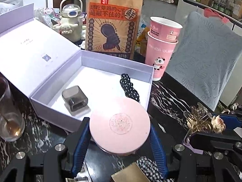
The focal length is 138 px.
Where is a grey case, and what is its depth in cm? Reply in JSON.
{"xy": [75, 98], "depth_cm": 27.7}
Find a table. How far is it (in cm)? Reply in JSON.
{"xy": [47, 135], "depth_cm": 23.7}
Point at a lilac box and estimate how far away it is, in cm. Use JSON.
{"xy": [56, 113], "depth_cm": 22.6}
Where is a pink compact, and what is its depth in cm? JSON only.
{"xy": [119, 124], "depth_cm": 10.4}
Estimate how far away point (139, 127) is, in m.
0.103
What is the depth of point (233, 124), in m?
0.114
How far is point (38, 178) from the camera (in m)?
0.168
